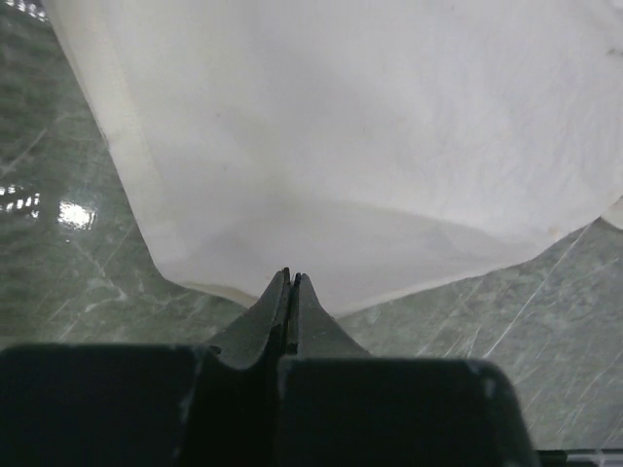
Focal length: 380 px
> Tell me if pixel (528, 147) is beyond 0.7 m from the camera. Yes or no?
no
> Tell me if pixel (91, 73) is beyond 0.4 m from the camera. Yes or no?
no
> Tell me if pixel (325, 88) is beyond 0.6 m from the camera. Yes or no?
no
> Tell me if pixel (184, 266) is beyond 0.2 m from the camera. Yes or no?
yes
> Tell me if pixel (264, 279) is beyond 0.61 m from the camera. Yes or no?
no
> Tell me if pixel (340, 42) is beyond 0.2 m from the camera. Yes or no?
yes
